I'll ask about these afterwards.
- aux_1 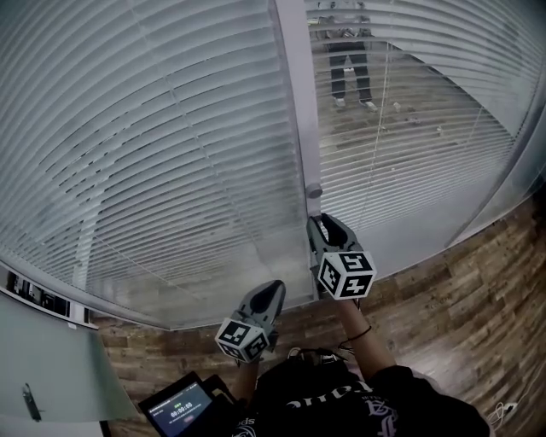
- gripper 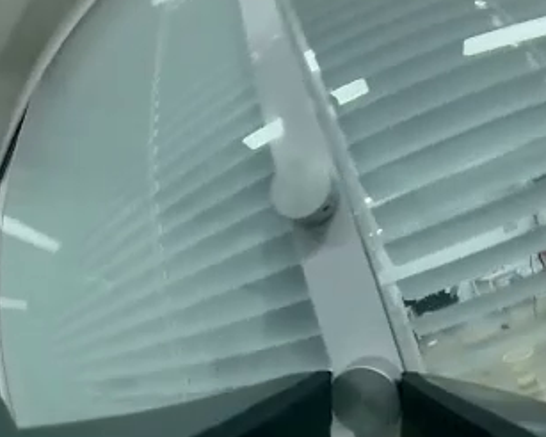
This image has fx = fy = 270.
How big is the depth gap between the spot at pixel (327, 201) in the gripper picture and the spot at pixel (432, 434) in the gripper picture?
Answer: The spot at pixel (327, 201) in the gripper picture is 63 mm farther back.
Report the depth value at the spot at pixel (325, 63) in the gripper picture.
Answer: 194 mm, roughly.
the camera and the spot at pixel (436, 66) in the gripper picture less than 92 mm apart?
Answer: No.
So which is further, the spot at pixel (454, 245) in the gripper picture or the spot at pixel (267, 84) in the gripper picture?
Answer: The spot at pixel (267, 84) in the gripper picture sits farther back.
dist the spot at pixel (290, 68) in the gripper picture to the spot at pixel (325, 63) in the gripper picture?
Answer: That's roughly 49 mm.
